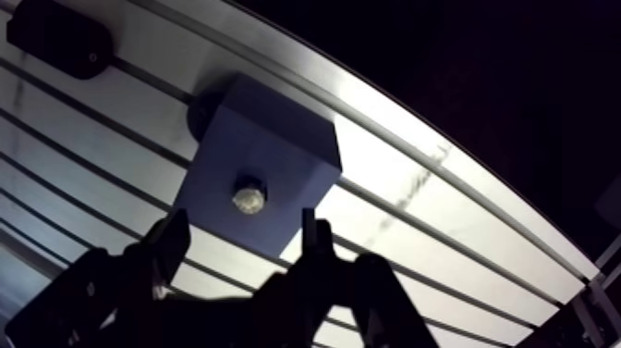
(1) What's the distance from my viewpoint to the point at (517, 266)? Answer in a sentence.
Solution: The depth of the point at (517, 266) is 32.6 cm.
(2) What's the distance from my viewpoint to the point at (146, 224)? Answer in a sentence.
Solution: The depth of the point at (146, 224) is 29.9 cm.
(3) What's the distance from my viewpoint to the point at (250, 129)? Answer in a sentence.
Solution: The depth of the point at (250, 129) is 17.7 cm.
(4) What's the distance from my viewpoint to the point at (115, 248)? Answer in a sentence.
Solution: The depth of the point at (115, 248) is 31.8 cm.
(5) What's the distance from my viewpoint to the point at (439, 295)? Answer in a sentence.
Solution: The depth of the point at (439, 295) is 34.6 cm.
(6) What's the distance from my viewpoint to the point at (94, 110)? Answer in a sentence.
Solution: The depth of the point at (94, 110) is 24.6 cm.
